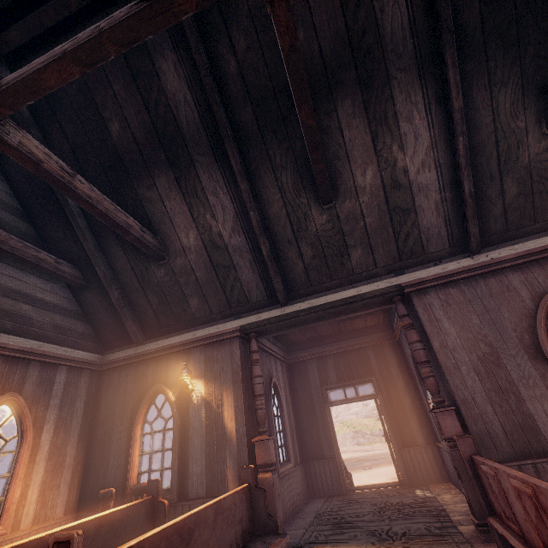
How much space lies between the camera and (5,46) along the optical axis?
17.1 feet

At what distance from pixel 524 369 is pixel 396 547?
3365 mm

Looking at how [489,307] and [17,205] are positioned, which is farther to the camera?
[17,205]

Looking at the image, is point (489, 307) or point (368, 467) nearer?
point (489, 307)

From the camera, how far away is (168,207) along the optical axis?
610cm

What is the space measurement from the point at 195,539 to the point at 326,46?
723 centimetres

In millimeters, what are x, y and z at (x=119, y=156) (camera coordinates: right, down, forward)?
(-3318, -2528, 5883)

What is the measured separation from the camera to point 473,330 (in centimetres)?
492

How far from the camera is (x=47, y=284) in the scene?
6.61 m

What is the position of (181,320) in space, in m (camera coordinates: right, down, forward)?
(-2.34, 1.19, 6.97)

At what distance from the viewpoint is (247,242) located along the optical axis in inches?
241

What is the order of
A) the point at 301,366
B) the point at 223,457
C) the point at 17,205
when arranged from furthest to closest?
the point at 301,366 > the point at 17,205 > the point at 223,457

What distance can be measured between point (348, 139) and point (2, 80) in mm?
5106

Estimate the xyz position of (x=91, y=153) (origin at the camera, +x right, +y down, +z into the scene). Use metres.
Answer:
(-3.96, -2.61, 5.94)

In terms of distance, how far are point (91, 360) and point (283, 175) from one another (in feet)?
21.6

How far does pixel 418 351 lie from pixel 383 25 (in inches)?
226

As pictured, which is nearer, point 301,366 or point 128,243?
point 128,243

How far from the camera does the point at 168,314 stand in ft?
22.9

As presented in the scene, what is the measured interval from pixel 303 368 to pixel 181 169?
23.8 feet

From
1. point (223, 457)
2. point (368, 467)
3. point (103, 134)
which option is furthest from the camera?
point (368, 467)

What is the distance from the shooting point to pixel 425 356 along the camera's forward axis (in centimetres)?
504

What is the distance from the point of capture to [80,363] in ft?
22.1

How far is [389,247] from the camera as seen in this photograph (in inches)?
227
